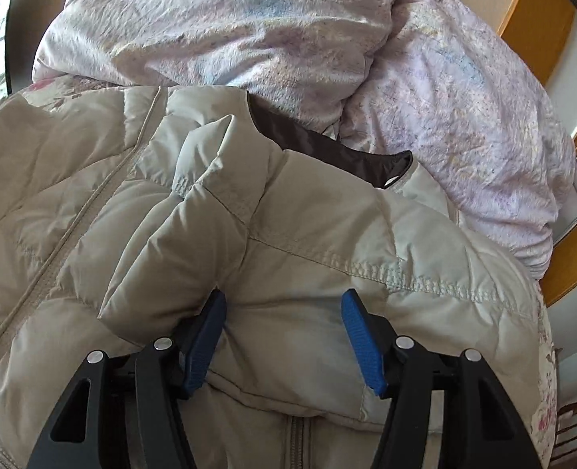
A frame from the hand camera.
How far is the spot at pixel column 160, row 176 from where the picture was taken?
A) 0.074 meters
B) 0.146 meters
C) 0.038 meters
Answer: B)
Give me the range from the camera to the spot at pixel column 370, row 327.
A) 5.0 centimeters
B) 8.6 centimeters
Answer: B)
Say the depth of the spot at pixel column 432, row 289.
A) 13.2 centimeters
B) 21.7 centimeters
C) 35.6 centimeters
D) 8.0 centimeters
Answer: A)
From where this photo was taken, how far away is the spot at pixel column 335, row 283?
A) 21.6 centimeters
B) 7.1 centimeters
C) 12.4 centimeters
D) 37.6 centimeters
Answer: C)
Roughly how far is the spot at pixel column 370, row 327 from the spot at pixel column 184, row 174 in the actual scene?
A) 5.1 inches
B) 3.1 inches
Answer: A)
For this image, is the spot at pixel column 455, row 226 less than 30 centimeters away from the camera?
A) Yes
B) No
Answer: A)
